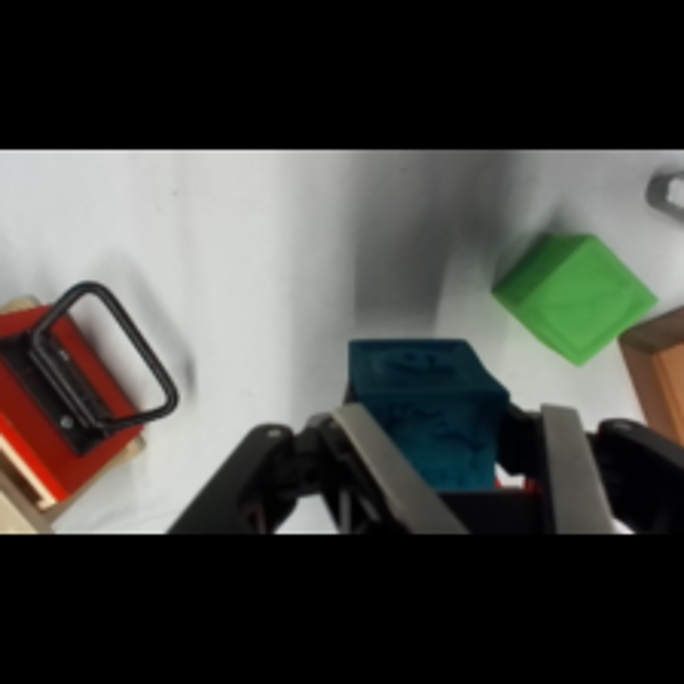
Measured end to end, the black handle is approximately 9.4 centimeters.
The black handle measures 6.3 centimeters across.
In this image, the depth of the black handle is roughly 23.5 centimeters.
